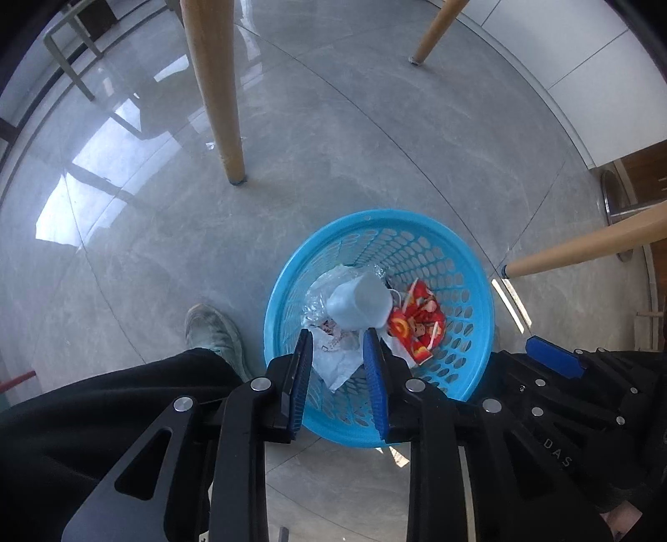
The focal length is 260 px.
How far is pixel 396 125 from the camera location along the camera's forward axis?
0.516 m

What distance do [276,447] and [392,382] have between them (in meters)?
0.530

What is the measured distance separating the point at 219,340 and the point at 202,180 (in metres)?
0.332

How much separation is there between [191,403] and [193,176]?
54.6 cm

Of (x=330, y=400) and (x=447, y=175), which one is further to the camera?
(x=447, y=175)

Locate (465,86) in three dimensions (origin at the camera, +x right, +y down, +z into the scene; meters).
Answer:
(0.396, -0.577, 0.549)

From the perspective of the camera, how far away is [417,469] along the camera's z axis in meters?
0.049

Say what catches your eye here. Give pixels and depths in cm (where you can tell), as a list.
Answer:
- pale plastic cup (360, 302): 33.5 cm
- white wall (584, 62)
- blue perforated trash basket (466, 267): 28.6 cm
- red snack wrapper (417, 323): 34.6 cm

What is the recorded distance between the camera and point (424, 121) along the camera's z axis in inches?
20.65

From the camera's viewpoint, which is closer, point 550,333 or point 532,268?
point 532,268

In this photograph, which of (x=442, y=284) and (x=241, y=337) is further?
(x=241, y=337)

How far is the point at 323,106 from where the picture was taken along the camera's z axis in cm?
50.1

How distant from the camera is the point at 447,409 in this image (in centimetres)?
6.5

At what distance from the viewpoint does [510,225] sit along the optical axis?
0.536m

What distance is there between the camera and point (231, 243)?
470 mm

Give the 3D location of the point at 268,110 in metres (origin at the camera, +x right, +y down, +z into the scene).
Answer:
(-0.156, -0.379, 0.488)

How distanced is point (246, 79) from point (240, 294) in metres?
0.545

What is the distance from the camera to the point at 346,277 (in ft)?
1.229
